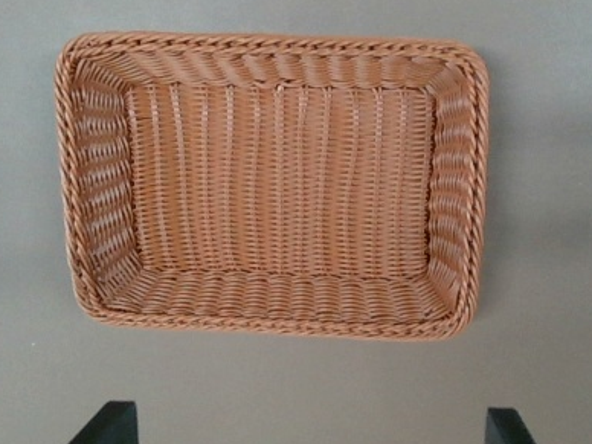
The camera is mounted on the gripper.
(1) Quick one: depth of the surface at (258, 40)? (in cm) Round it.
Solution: It's roughly 46 centimetres from the lens.
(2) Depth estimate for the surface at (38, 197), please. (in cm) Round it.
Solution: It's 58 centimetres away.
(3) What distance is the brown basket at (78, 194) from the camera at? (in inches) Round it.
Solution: The camera is 20 inches from the brown basket at (78, 194).
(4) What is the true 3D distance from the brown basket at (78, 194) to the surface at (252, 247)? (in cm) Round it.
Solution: 16 centimetres or so.
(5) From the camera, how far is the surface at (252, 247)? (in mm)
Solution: Depth: 560 millimetres.
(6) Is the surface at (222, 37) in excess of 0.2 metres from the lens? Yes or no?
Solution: Yes.
